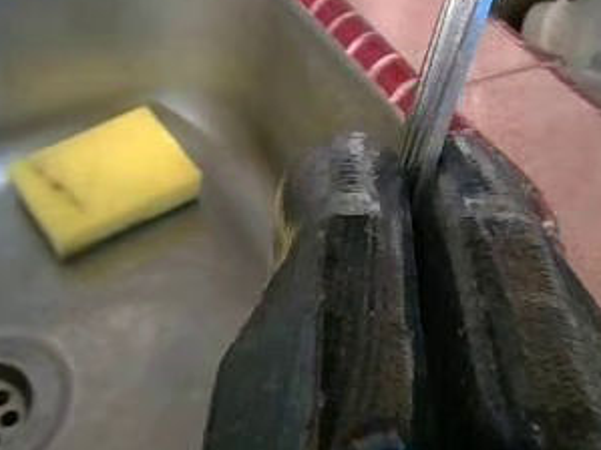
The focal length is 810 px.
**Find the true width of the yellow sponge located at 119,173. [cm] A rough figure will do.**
About 9 cm.

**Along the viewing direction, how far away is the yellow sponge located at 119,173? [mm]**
About 476 mm.

